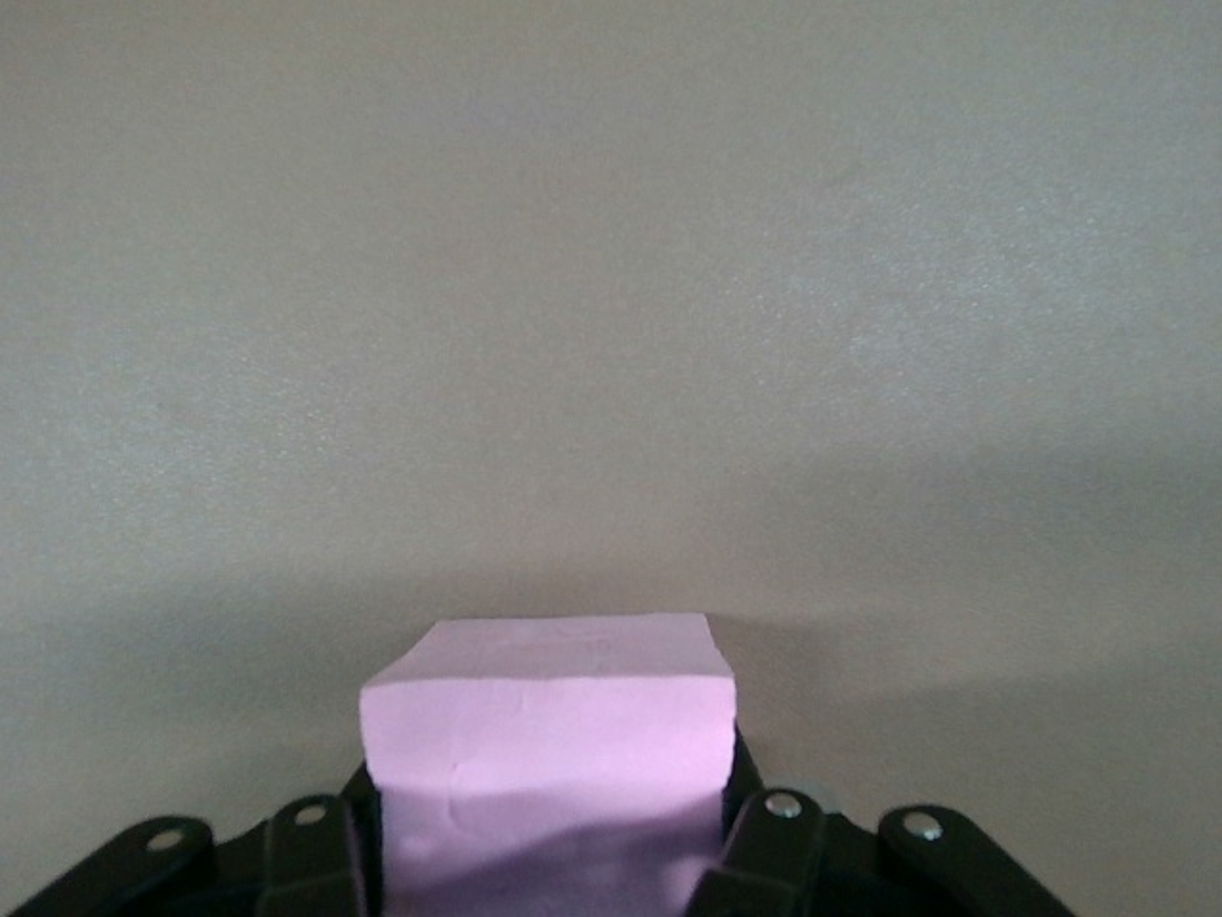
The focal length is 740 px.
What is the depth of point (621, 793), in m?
0.118
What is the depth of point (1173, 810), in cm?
17.4
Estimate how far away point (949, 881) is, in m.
0.093
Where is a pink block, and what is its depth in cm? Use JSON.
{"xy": [548, 755], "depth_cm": 11.8}
